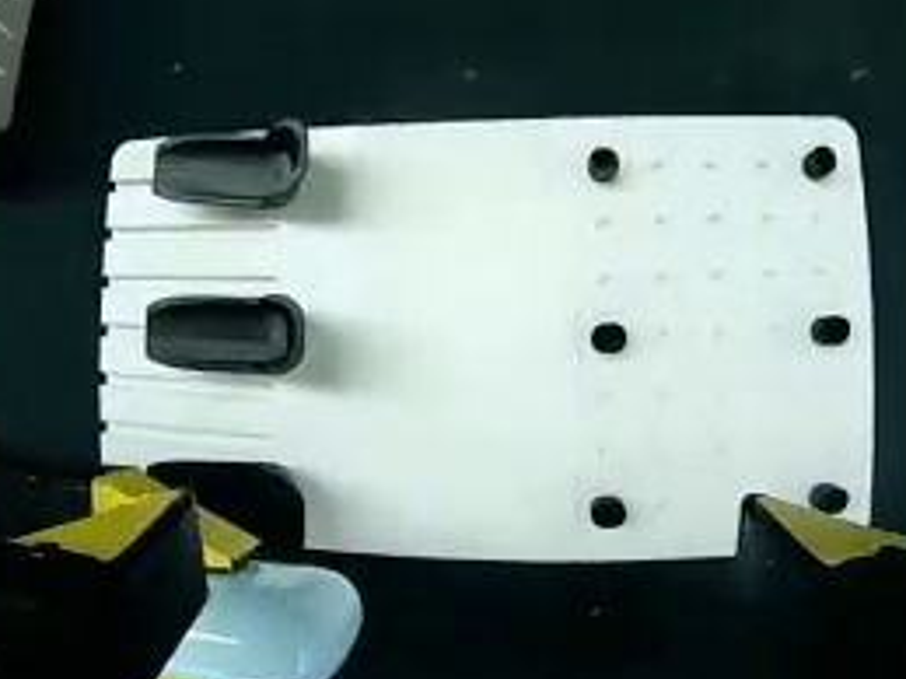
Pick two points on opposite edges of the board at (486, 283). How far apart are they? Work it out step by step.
Physical size: about 16.1 cm
Edges: (486, 120), (486, 561)
Apparent size = 561 - 120 = 441 px
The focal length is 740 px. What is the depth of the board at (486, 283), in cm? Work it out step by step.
Depth = focal length * physical size / apparent size = 740 * 16.1 / 441 = 27.0 cm
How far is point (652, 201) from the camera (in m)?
0.26
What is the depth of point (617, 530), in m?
0.24
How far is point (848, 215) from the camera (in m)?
0.25
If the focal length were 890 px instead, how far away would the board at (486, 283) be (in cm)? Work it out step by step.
Depth = focal length * physical size / apparent size = 890 * 16.1 / 441 = 32.5 cm
